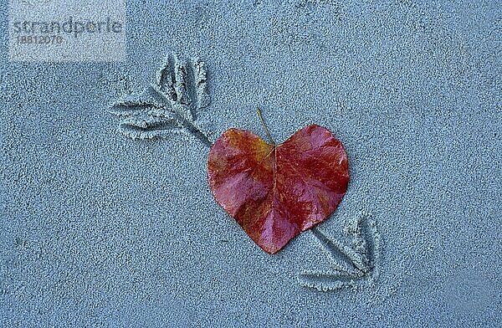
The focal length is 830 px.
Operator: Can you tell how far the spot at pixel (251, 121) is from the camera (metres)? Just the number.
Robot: 0.65
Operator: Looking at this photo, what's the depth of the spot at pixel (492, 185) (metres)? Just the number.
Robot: 0.64
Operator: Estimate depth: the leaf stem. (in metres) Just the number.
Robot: 0.65
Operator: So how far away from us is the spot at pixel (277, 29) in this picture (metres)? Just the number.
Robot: 0.65
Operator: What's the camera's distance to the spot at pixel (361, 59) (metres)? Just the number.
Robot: 0.65
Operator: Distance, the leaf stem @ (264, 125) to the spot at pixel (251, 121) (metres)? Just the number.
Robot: 0.01
